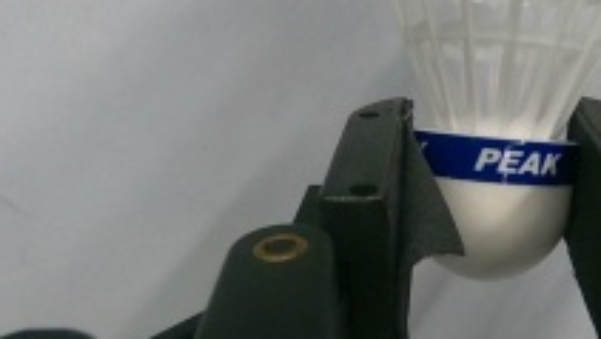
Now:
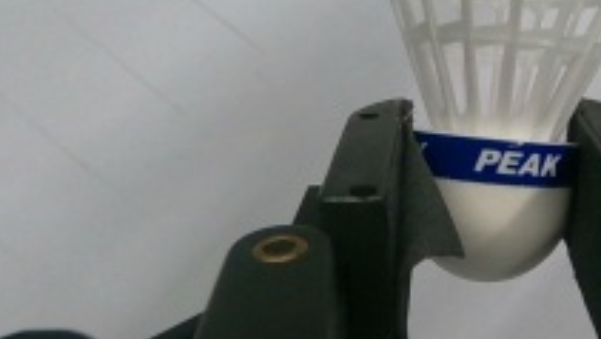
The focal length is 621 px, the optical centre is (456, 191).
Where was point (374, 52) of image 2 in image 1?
[208, 201]
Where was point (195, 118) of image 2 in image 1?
out of view
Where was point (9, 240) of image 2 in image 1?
out of view
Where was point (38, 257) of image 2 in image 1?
out of view
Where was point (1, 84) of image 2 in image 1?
out of view
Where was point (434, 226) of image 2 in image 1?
on the gripper
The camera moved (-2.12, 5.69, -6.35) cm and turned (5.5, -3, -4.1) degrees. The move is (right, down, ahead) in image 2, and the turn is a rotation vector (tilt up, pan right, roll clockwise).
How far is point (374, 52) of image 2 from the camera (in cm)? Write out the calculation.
In image 1: (208, 201)
Lens distortion: small
Without the rotation = (208, 201) rotated by (-5.5, 3, 4.1) degrees = (242, 244)
Disparity in y = 244 − 52 = 192 px
Pixels from centre = 244 − 191 = 53 px
Depth = (focal length × move down − pixels from centre × move ahead) ÷ disparity = (621 × 5.69 − 53 × (-6.35)) ÷ 192 = (3533.49 − (-336.55)) ÷ 192 = 3870.04 ÷ 192 = 20.2 cm
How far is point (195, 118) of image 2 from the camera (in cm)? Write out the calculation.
In image 1: out of view, so can't triangulate
Estimated depth ≈ 18.8 cm
